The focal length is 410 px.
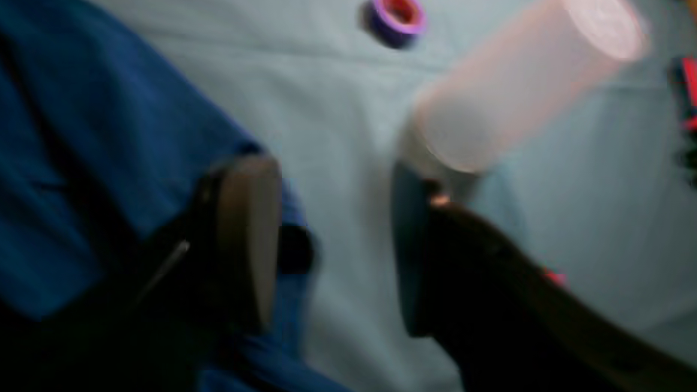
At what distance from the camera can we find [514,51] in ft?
0.882

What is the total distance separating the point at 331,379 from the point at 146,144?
0.158 m

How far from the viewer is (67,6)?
21.5cm

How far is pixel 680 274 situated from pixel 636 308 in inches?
3.72

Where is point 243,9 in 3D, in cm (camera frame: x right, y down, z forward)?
(-7.5, -13.3, 29.4)

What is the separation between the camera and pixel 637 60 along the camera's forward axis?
546 mm

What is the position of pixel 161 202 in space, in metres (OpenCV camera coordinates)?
(-0.095, 0.003, 0.204)

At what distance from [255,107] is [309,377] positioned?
16.9 cm

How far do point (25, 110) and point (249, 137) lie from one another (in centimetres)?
11.1

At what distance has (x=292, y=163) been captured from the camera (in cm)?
26.8

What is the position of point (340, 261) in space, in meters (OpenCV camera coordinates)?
(-0.005, 0.042, 0.260)

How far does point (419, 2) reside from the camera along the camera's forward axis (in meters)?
0.393

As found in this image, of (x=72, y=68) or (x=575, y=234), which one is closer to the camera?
(x=72, y=68)

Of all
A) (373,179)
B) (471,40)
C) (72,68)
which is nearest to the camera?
(72,68)

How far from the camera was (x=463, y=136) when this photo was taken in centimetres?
31.5

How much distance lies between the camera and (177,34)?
26.2 cm

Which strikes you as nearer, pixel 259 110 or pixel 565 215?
pixel 259 110

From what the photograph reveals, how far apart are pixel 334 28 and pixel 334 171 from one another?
126 mm

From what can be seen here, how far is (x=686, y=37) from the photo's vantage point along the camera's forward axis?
2.134ft

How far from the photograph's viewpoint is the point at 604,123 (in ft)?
1.504

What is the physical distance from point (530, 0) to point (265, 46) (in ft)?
1.170

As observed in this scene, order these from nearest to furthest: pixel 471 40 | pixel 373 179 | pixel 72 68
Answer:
pixel 72 68, pixel 373 179, pixel 471 40
